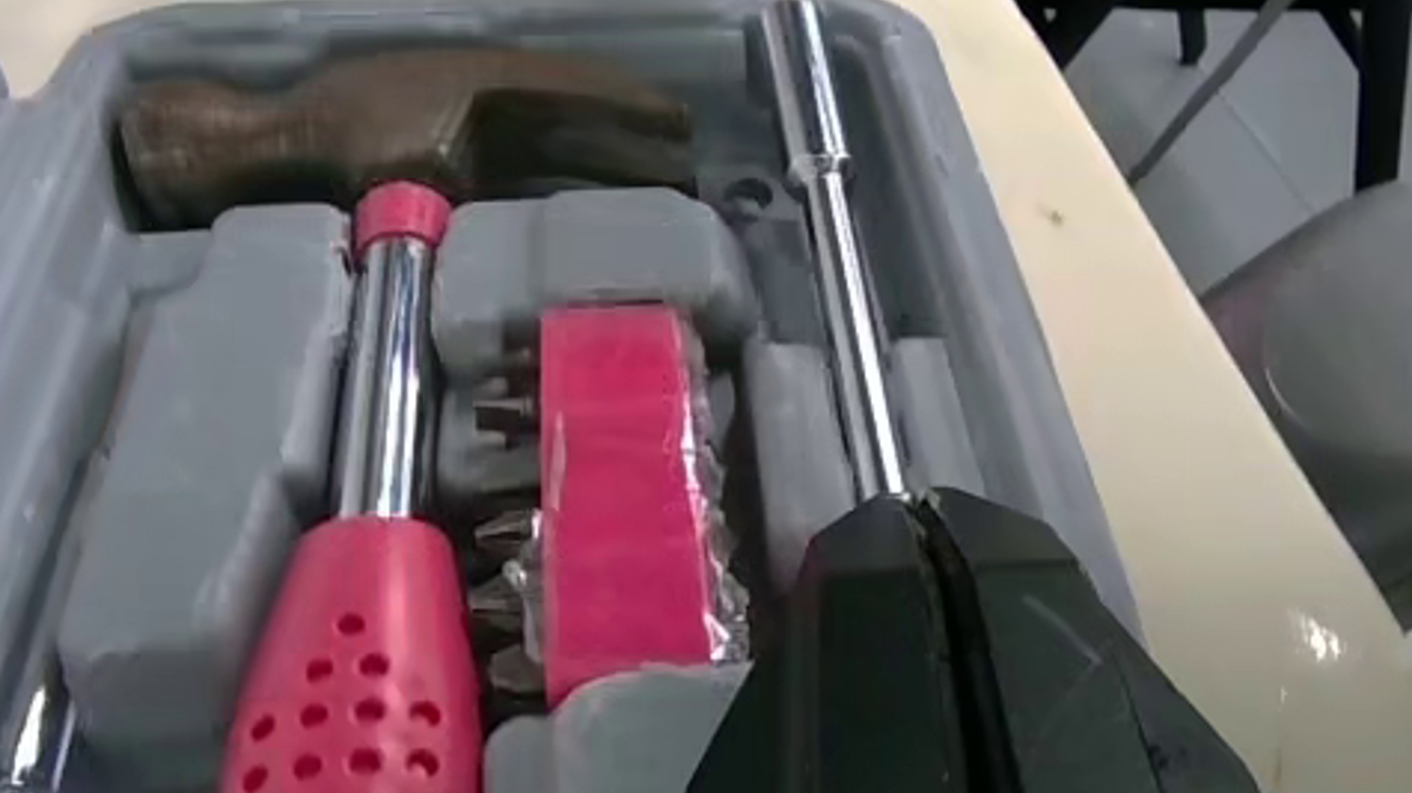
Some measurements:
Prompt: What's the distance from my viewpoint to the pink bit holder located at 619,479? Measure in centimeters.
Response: 11.6 centimeters

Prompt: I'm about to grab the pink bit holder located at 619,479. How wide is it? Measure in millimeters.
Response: 16 millimeters

